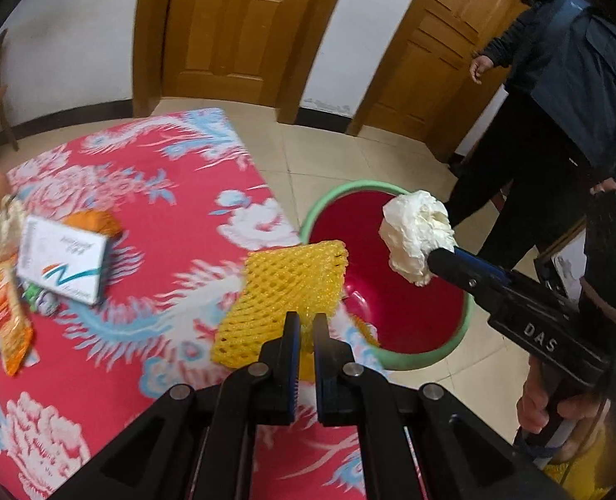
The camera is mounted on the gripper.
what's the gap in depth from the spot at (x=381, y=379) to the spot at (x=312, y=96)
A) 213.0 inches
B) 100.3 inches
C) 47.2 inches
C)
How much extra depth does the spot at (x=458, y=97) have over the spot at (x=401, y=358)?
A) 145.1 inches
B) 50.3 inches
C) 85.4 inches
B)
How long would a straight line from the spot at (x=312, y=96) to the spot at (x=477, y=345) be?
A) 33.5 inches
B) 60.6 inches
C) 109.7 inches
B)
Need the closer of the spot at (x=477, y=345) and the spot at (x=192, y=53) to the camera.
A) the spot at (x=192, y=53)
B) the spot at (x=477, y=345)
B)
